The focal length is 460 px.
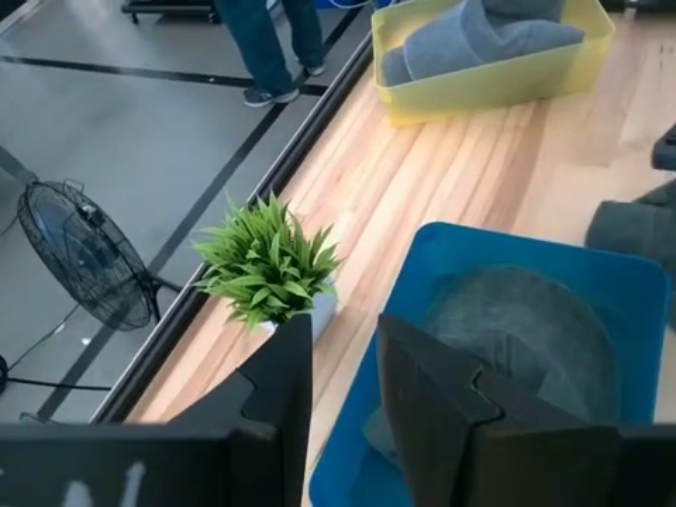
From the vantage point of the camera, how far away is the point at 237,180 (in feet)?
6.801

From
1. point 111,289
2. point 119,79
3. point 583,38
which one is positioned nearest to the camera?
point 583,38

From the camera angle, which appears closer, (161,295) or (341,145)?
(341,145)

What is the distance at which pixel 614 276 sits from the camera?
35.7cm

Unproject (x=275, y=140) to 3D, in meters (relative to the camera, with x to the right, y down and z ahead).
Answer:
(-0.307, -0.547, 2.190)

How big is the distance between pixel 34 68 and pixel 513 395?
4.473 metres

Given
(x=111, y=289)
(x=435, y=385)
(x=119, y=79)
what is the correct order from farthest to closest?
(x=119, y=79)
(x=111, y=289)
(x=435, y=385)

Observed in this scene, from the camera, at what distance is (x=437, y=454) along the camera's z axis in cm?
7.0

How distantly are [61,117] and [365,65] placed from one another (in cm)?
291.5

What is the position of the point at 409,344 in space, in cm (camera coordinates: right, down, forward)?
(1.3, 1.7, 8.7)

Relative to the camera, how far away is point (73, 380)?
1.563 metres

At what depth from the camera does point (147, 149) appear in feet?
7.903

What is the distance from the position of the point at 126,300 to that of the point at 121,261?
169 millimetres

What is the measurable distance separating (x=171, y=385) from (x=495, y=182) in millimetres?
424

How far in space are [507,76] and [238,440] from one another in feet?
1.956

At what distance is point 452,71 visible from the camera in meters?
0.575

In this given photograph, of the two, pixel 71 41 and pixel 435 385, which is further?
pixel 71 41

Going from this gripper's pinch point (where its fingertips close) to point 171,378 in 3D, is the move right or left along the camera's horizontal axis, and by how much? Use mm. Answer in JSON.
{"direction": "left", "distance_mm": 185}

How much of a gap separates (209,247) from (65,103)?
3310 mm

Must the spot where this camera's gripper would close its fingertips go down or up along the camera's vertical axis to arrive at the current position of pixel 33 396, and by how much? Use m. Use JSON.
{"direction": "down", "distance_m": 0.499}

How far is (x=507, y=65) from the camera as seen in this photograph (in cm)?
54.0

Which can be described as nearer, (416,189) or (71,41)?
(416,189)

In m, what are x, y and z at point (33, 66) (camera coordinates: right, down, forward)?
(-2.454, -1.503, 3.477)

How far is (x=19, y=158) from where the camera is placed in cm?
268.4

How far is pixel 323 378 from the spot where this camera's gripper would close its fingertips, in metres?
0.346

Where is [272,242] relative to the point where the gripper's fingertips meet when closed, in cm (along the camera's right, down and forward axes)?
(-5.4, -2.8, 24.7)

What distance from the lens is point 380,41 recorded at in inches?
26.55
